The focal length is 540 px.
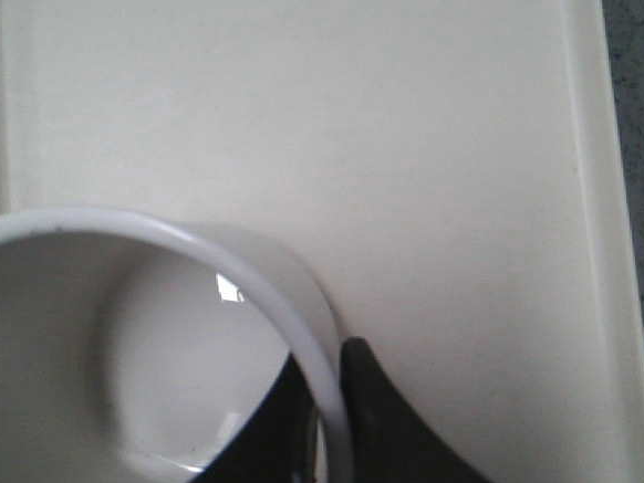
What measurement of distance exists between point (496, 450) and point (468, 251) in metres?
0.070

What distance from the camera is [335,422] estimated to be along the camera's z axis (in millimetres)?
93

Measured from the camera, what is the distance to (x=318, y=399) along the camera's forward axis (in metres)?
0.092

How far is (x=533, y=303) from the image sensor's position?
0.644 feet

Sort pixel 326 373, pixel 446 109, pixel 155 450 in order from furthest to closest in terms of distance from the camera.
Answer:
pixel 446 109 → pixel 155 450 → pixel 326 373

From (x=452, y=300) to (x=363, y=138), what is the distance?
0.066 m

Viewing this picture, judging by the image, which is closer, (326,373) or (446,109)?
(326,373)

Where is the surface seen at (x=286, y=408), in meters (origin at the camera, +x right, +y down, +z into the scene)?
(-0.006, 0.026, 0.086)

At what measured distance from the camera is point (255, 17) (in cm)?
19.5

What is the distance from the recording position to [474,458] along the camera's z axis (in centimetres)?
19.2

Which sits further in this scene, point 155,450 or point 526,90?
point 526,90

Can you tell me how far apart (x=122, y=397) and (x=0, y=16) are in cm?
13.5

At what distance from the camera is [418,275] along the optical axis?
19.4 cm

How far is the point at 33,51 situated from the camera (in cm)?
18.8

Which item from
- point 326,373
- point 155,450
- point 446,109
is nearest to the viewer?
point 326,373

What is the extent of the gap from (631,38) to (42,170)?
0.724ft

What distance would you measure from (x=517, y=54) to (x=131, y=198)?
5.85 inches

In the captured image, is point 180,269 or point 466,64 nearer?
point 180,269

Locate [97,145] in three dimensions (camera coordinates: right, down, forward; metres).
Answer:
(-0.077, -0.033, 0.188)

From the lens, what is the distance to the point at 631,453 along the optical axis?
19.2 cm

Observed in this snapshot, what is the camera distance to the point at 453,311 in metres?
0.194

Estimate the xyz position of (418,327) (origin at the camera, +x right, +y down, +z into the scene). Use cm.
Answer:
(3.4, 3.0, 19.3)

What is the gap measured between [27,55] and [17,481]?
13.6 centimetres
